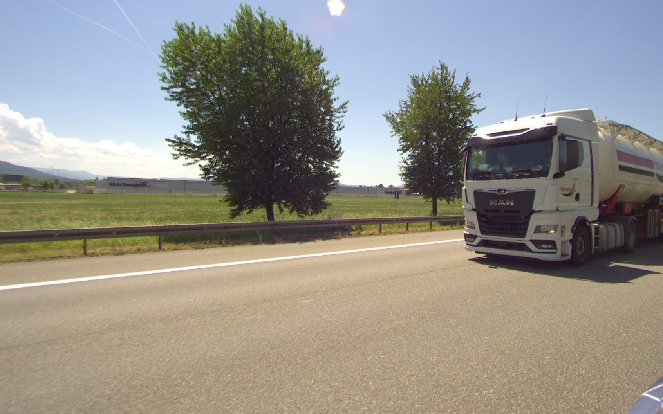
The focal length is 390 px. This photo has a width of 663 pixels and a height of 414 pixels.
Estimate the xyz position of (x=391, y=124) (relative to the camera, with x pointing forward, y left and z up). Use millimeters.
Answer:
(31246, -4830, 6462)

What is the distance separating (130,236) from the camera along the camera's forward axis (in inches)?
548

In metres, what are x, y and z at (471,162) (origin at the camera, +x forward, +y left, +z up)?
(10.46, -3.81, 1.18)

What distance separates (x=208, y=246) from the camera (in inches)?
486

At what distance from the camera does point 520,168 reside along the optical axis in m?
9.20

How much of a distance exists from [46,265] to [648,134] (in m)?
17.8

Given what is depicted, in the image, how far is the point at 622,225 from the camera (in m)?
10.7

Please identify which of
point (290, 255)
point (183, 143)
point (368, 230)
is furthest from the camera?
point (368, 230)

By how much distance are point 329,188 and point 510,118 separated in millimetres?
13394

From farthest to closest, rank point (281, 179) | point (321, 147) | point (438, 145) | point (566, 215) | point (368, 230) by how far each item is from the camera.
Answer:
point (438, 145) → point (321, 147) → point (281, 179) → point (368, 230) → point (566, 215)

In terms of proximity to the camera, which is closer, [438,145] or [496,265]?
[496,265]

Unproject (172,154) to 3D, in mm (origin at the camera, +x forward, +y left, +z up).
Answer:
(17941, 7226, 2295)

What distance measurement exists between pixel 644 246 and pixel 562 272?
7.23 meters

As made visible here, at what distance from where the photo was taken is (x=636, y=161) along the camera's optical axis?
37.0 ft

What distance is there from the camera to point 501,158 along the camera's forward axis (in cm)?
1090

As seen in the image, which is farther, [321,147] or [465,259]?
[321,147]

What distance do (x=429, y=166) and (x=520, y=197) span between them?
68.3 feet

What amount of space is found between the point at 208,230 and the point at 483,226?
28.2ft

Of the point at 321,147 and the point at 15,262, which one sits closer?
the point at 15,262

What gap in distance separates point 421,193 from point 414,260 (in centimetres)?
2142

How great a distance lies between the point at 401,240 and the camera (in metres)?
14.6

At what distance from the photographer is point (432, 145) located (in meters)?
28.5

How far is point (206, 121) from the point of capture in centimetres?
1758
